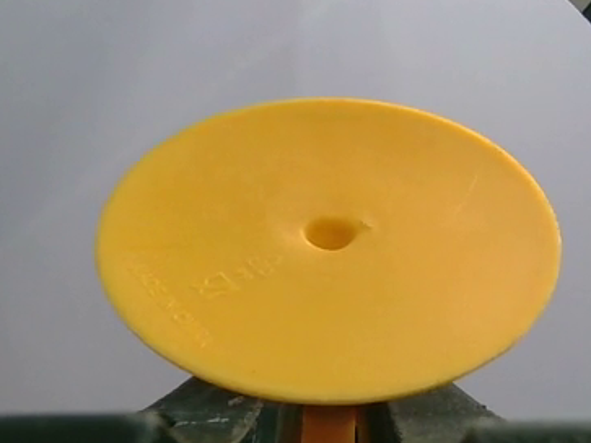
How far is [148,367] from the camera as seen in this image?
63.3cm

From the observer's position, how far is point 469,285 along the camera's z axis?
94 millimetres

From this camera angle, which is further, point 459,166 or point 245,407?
point 459,166

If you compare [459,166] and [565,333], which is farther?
[565,333]

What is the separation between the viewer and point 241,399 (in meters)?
0.09

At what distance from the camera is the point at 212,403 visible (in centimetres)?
8.6

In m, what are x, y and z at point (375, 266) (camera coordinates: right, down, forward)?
(0.013, 0.007, 0.099)

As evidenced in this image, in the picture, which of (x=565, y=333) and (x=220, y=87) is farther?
(x=220, y=87)

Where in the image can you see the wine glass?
(329, 251)

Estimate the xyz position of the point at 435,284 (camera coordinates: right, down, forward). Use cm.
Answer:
(2.1, 1.0, 9.6)

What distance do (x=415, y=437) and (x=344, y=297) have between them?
0.095ft

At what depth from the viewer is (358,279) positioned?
0.320 ft

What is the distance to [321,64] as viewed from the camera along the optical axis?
0.67 metres

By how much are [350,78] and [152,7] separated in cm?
23.2

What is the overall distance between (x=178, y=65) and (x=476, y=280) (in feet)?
2.09

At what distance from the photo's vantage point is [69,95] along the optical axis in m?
0.69

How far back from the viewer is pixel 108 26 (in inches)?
27.78

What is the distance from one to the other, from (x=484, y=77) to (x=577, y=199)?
0.520 ft
